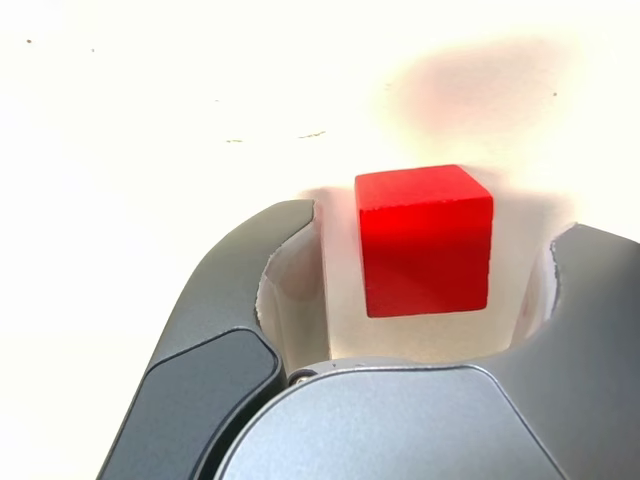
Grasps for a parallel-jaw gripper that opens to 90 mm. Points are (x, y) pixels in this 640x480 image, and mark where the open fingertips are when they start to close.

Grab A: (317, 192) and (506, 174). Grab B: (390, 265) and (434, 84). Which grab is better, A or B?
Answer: A

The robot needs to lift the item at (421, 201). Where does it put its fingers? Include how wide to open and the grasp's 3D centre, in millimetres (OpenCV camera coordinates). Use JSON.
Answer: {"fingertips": [[329, 233], [496, 217]], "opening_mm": 63, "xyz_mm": [36, -6, 149]}

